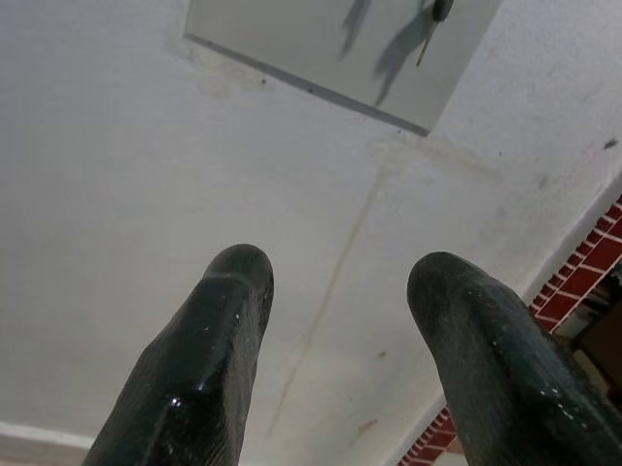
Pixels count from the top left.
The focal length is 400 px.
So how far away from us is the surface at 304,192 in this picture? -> 51.6 centimetres
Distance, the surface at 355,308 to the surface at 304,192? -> 21.6 centimetres
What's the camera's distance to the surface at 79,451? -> 79.9 centimetres
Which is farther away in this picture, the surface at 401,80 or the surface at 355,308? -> the surface at 355,308
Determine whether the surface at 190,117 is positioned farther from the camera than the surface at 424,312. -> yes
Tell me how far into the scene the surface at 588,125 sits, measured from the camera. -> 49.0 centimetres
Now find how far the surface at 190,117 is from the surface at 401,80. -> 24.7 centimetres
